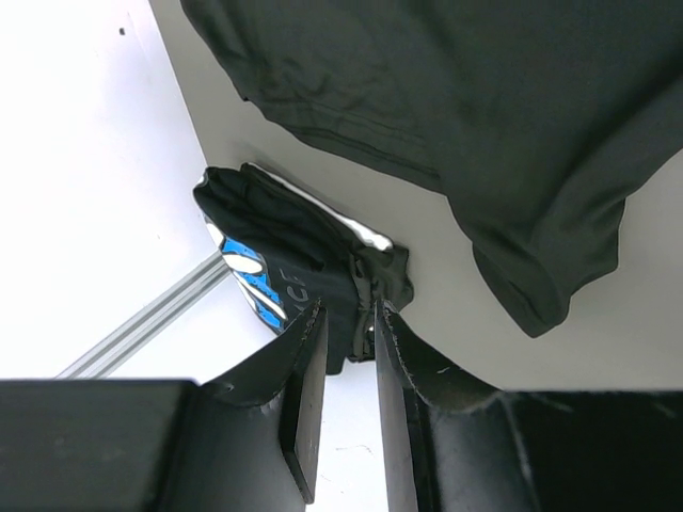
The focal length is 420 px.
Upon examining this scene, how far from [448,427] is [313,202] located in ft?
1.269

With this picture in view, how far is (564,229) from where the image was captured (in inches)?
8.81

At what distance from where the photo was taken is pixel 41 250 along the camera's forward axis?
442 mm

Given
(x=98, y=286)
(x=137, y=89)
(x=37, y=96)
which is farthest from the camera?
(x=98, y=286)

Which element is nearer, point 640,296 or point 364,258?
point 640,296

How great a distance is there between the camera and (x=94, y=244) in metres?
0.489

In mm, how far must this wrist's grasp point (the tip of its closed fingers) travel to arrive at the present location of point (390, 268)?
234

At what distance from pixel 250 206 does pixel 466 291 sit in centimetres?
22.0

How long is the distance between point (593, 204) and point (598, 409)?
217 mm

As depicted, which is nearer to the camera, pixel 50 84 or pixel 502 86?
pixel 502 86

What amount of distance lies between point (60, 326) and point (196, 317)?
16.9 centimetres

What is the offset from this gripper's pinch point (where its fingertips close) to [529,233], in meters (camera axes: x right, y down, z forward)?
(0.110, -0.034, 0.103)

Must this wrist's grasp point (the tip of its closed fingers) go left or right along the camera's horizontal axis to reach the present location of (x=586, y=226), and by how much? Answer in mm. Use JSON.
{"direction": "right", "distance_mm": 126}

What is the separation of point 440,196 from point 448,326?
0.524 ft

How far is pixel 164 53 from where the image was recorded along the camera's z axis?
0.442 m

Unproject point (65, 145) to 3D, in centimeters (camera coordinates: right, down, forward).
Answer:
(-28.1, -11.1, 41.2)

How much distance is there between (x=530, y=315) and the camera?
0.951 feet

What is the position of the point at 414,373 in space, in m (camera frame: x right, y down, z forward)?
(0.013, 0.023, 0.082)

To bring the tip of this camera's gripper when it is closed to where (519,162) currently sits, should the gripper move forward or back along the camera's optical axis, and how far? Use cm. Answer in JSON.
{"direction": "forward", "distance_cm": 9.2}

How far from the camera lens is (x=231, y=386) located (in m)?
0.074

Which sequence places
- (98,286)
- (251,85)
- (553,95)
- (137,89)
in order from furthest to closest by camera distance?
(98,286)
(137,89)
(251,85)
(553,95)

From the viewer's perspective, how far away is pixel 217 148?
50.9 centimetres

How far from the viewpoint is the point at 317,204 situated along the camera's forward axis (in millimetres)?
419

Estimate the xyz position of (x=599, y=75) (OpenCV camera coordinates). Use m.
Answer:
(0.119, -0.086, 0.194)

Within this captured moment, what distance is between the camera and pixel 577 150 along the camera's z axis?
8.57 inches

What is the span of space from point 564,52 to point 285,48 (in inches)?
7.89

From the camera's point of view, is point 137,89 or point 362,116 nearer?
point 362,116
